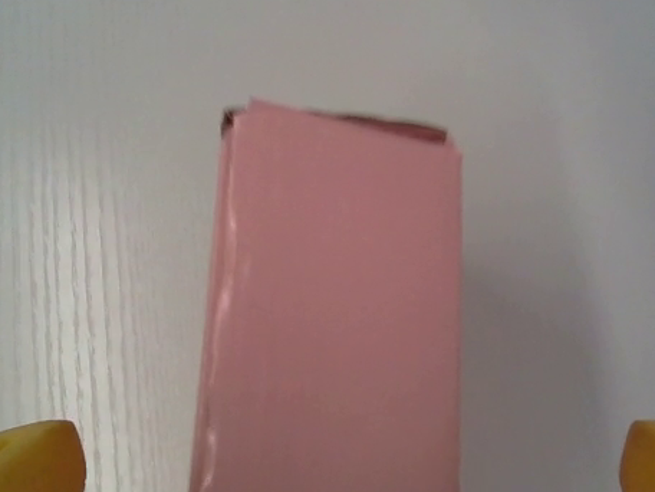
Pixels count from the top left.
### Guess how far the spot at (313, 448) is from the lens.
8.1 cm

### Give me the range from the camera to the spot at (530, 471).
17.9 cm

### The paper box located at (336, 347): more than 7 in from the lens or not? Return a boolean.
false

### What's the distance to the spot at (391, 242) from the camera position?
8.9 cm

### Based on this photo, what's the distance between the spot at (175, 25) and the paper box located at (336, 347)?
17.4 cm

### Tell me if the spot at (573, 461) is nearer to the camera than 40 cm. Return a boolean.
true

